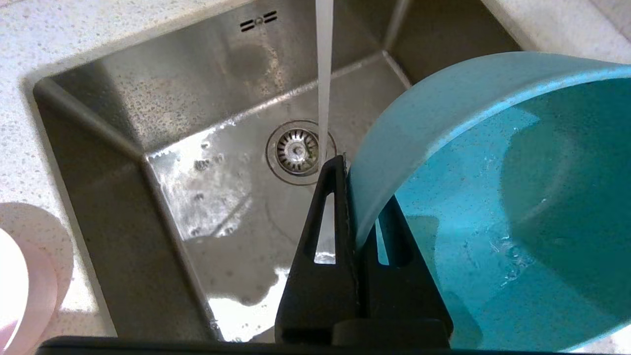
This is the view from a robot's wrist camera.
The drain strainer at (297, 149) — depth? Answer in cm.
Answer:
54.9
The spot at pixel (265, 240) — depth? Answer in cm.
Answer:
50.2
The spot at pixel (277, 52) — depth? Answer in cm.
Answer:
47.2
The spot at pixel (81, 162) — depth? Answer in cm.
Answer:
34.0
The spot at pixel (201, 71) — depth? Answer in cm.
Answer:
42.9
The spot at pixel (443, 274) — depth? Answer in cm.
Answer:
15.3
